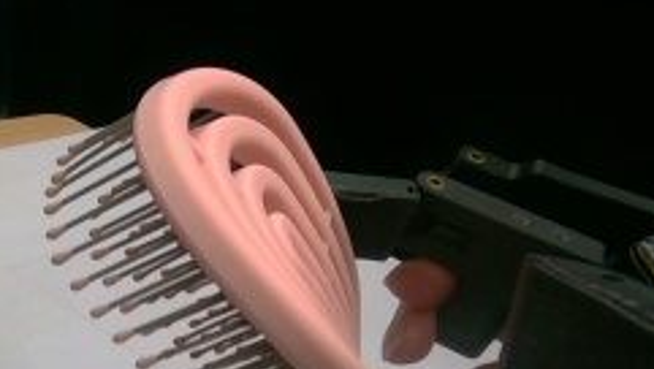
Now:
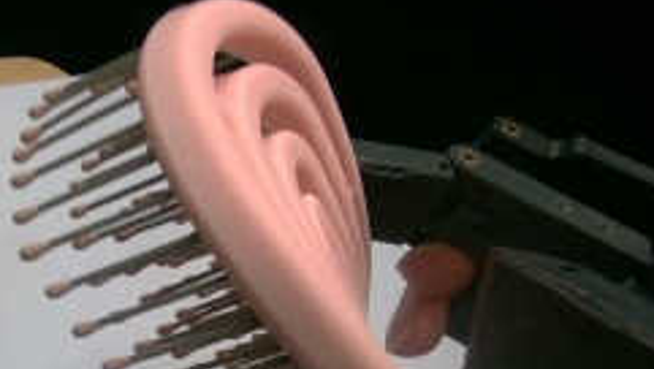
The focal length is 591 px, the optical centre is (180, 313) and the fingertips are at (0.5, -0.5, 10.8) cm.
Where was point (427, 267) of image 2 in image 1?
[411, 280]
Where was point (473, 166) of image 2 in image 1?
[439, 189]
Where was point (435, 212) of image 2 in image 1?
[411, 231]
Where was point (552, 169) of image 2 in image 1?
[512, 188]
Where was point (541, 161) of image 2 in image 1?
[502, 182]
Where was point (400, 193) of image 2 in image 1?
[374, 215]
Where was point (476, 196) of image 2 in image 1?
[448, 215]
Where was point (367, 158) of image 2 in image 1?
[342, 187]
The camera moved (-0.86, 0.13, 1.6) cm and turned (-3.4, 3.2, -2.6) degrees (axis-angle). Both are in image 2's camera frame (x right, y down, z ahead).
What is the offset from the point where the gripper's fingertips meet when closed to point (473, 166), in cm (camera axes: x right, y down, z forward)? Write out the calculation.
In image 1: (439, 189)
Lens distortion: small
With the camera's turn undone = (439, 189) rotated by (3.4, -3.2, 2.6) degrees = (410, 166)
Disparity in x = 410 - 473 = -63 px
Pixels from centre = 410 - 180 = 230 px
Depth = (focal length * move right - pixels from centre * move ahead) / disparity = (591 * (-0.86) - 230 * 1.6) / (-63) = (-508.26 - 368) / (-63) = -876.26 / (-63) = 13.9 cm
Right of the camera = (x - centre x) * depth / focal length = (473 - 180) * 13.9 / 591 = 6.9 cm
Down from the camera = (y - centre y) * depth / focal length = (166 - 313) * 13.9 / 591 = -3.5 cm
Offset = (right, down, depth) - fingertips = (6.9, -3.5, 13.9) - (0.5, -0.5, 10.8) = (6.4, -3.0, 3.1) cm
Between the fingers? no
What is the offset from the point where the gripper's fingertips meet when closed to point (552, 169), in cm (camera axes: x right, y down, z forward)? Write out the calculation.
In image 1: (512, 188)
Lens distortion: small
With the camera's turn undone = (512, 188) rotated by (3.4, -3.2, 2.6) degrees = (480, 169)
Disparity in x = 480 - 552 = -72 px
Pixels from centre = 480 - 180 = 300 px
Depth = (focal length * move right - pixels from centre * move ahead) / disparity = (591 * (-0.86) - 300 * 1.6) / (-72) = (-508.26 - 480) / (-72) = -988.26 / (-72) = 13.7 cm
Right of the camera = (x - centre x) * depth / focal length = (552 - 180) * 13.7 / 591 = 8.6 cm
Down from the camera = (y - centre y) * depth / focal length = (169 - 313) * 13.7 / 591 = -3.3 cm
Offset = (right, down, depth) - fingertips = (8.6, -3.3, 13.7) - (0.5, -0.5, 10.8) = (8.1, -2.8, 2.9) cm
Between the fingers? no
